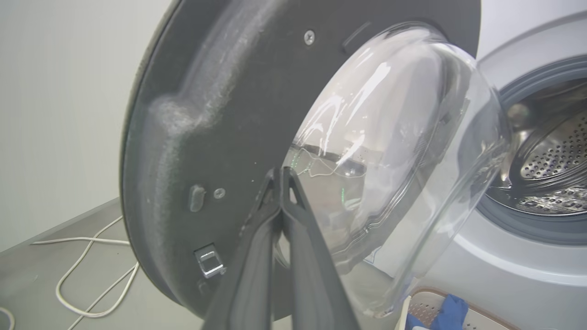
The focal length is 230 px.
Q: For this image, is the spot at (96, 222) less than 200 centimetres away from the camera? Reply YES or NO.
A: YES
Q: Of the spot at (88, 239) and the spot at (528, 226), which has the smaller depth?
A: the spot at (528, 226)
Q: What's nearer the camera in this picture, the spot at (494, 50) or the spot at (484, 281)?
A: the spot at (494, 50)
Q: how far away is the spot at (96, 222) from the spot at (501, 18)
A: 117.8 centimetres
